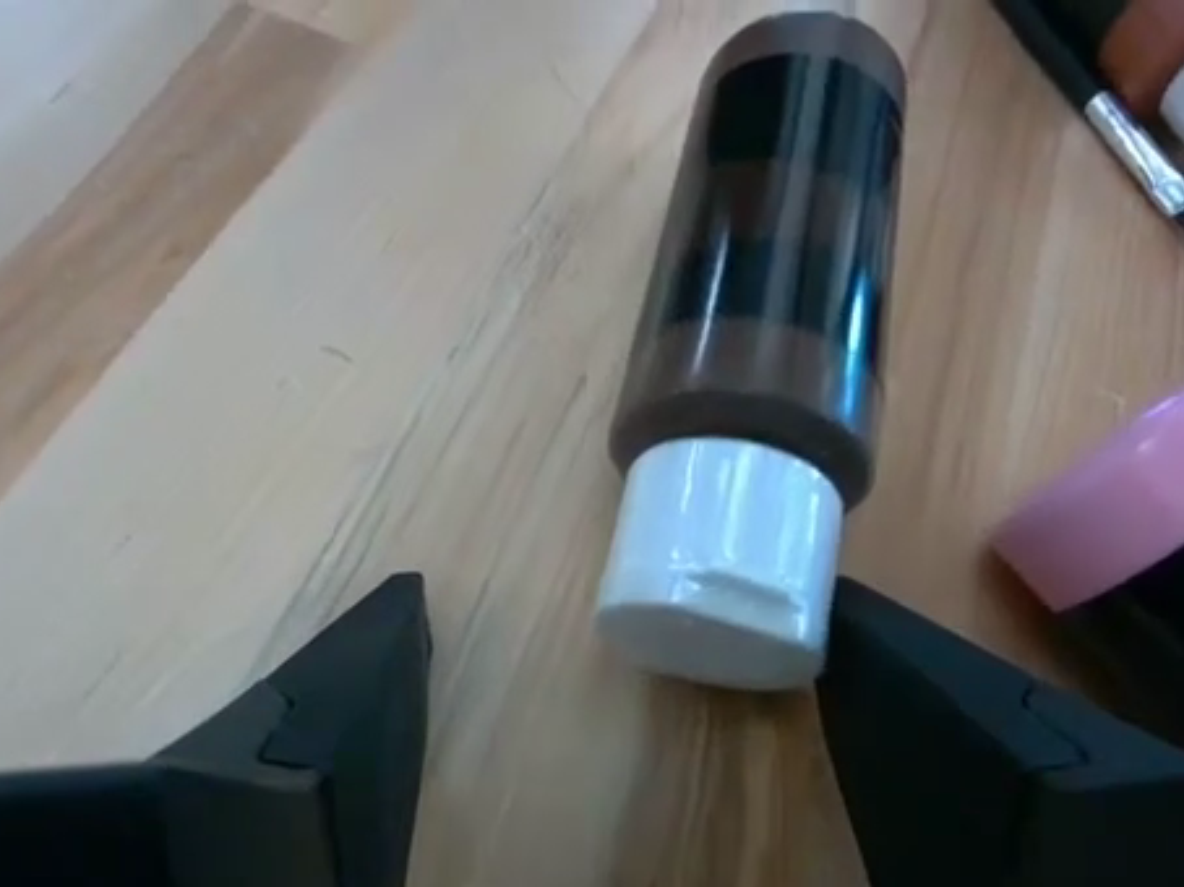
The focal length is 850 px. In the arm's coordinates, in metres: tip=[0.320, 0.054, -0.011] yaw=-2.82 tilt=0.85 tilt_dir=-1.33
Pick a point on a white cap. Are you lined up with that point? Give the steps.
White cap: at (721, 554)
Going straight down, the gripper lands at: (626, 625)
Error right in the picture ≈ 0.006 m
Error up in the picture ≈ -0.001 m
Picture right, in the arm's axes = (cos(yaw), sin(yaw)) = (cos(-2.82), sin(-2.82)) = (-0.949, -0.316)
Picture up, in the arm's axes = (-sin(yaw), cos(yaw)) = (0.316, -0.949)
Move = error right * picture right + error up * picture up = 0.006 * (-0.949, -0.316) + (-0.001) * (0.316, -0.949) = (-0.006, -0.001) m
New position = tip + move = (0.320, 0.054) + (-0.006, -0.001) = (0.314, 0.053) m
Length of the move = sqrt((-0.006)^2 + (-0.001)^2) = 0.006 m
Lined up (within 0.02 m)? 0.006 < 0.02, so yes
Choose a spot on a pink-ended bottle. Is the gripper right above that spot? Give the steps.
Pink-ended bottle: at (1182, 564)
Going straight down, the gripper lands at: (626, 625)
Error right in the picture ≈ 0.062 m
Error up in the picture ≈ 0.002 m
Picture right, in the arm's axes = (cos(yaw), sin(yaw)) = (cos(-2.82), sin(-2.82)) = (-0.949, -0.316)
Picture up, in the arm's axes = (-sin(yaw), cos(yaw)) = (0.316, -0.949)
Move = error right * picture right + error up * picture up = 0.062 * (-0.949, -0.316) + 0.002 * (0.316, -0.949) = (-0.058, -0.021) m
New position = tip + move = (0.320, 0.054) + (-0.058, -0.021) = (0.262, 0.033) m
Length of the move = sqrt((-0.058)^2 + (-0.021)^2) = 0.062 m
Lined up (within 0.02 m)? 0.062 >= 0.02, so no
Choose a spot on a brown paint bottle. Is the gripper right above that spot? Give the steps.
Brown paint bottle: at (757, 249)
Going straight down, the gripper lands at: (626, 625)
Error right in the picture ≈ 0.014 m
Error up in the picture ≈ 0.038 m
Picture right, in the arm's axes = (cos(yaw), sin(yaw)) = (cos(-2.82), sin(-2.82)) = (-0.949, -0.316)
Picture up, in the arm's axes = (-sin(yaw), cos(yaw)) = (0.316, -0.949)
Move = error right * picture right + error up * picture up = 0.014 * (-0.949, -0.316) + 0.038 * (0.316, -0.949) = (-0.001, -0.040) m
New position = tip + move = (0.320, 0.054) + (-0.001, -0.040) = (0.319, 0.014) m
Length of the move = sqrt((-0.001)^2 + (-0.040)^2) = 0.040 m
Lined up (within 0.02 m)? 0.040 >= 0.02, so no
